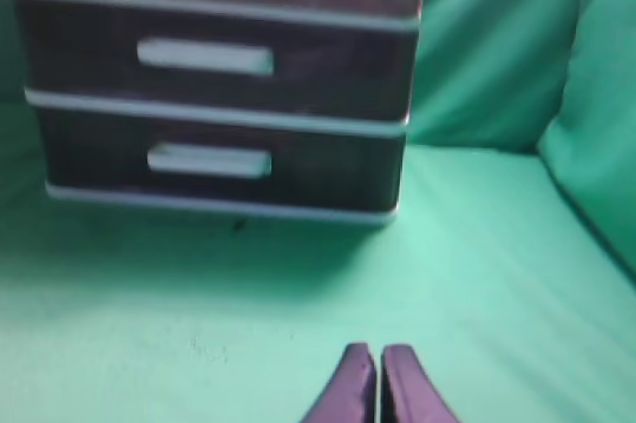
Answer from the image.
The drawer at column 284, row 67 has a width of 0.07 m.
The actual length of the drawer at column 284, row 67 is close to 0.31 m.
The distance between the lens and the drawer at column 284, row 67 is 0.47 m.
